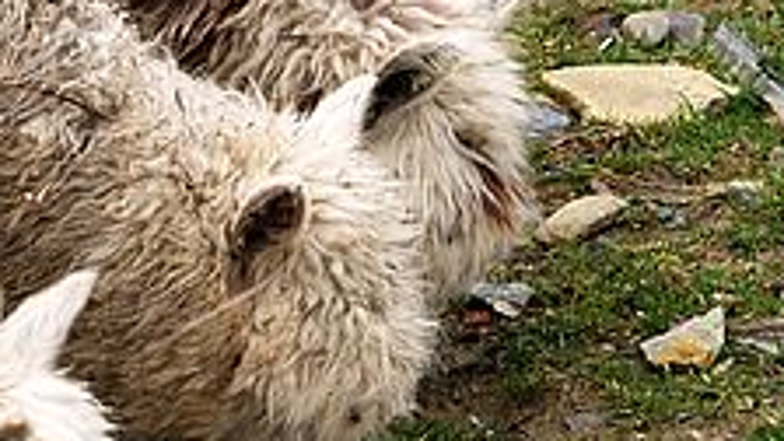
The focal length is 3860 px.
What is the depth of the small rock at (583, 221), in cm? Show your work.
Endpoints: (538, 236), (627, 199)
True size ≈ 20.9 cm
Size in the image = √((627 - 538)² + (236 - 199)²) = 96 px
Depth = focal length · true size / size in the image = 3860 · 20.9 / 96 = 840.4 cm
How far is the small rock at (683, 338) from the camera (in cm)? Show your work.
Endpoints: (643, 358), (726, 322)
True size ≈ 18.4 cm
Size in the image = √((726 - 643)² + (358 - 322)²) = 90 px
Depth = focal length · true size / size in the image = 3860 · 18.4 / 90 = 789.2 cm
